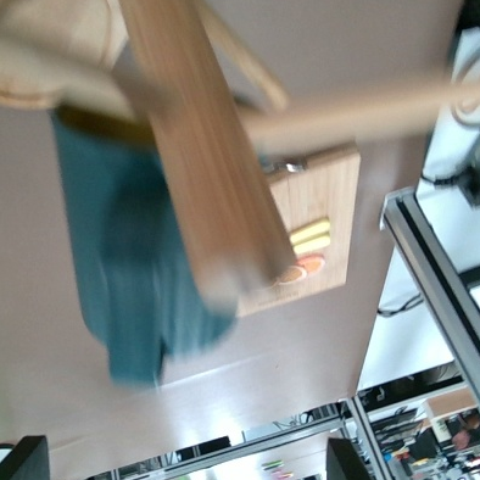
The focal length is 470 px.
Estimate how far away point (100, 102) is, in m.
0.14
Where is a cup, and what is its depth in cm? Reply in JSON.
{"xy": [129, 269], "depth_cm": 16.9}
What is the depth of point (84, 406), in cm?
105.7
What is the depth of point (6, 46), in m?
0.12
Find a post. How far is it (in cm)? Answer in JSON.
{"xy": [202, 135], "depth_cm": 13.0}
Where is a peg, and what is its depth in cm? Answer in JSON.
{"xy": [408, 105], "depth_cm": 15.3}
